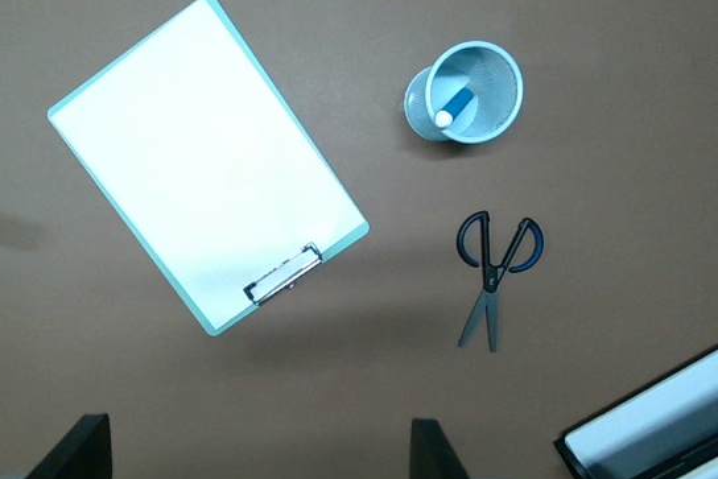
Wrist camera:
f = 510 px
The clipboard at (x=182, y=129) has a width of 0.308 meters.
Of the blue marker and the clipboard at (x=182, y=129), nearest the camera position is the blue marker.
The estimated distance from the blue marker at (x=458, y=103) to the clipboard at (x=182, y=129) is 0.287 meters.
